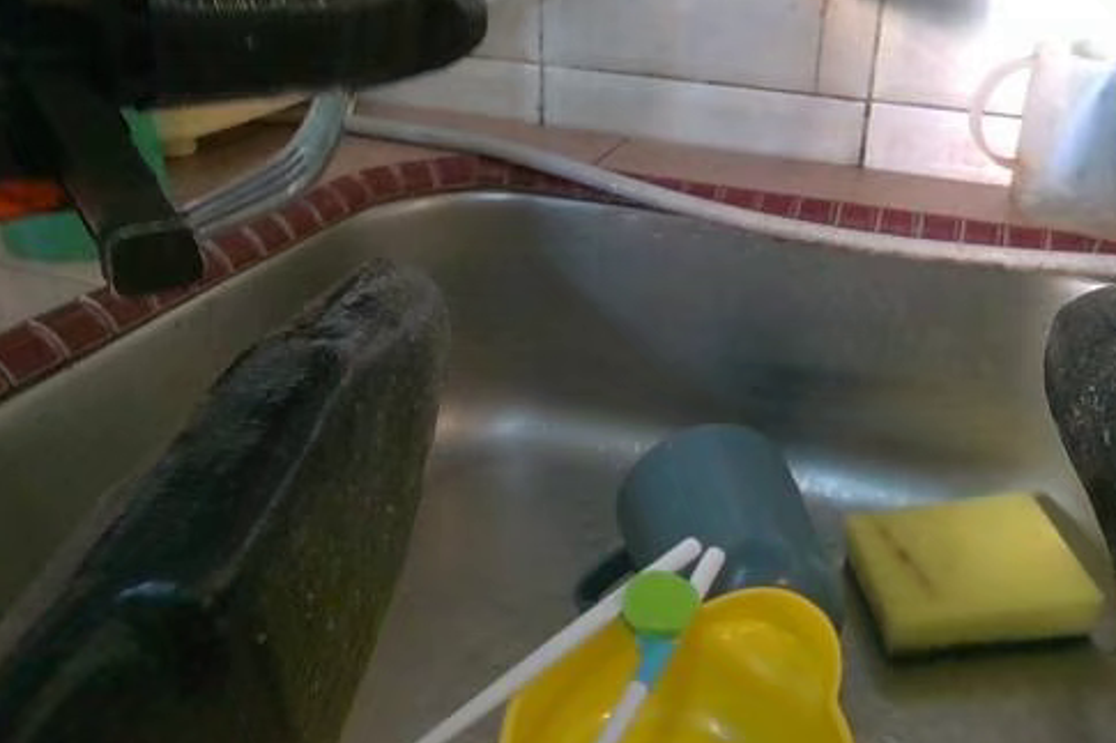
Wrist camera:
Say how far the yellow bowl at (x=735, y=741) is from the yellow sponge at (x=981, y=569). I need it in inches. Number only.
6.5

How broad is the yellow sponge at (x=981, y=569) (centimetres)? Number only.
9.4

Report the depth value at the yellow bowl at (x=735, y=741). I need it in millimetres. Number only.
285

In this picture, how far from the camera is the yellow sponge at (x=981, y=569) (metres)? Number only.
0.402

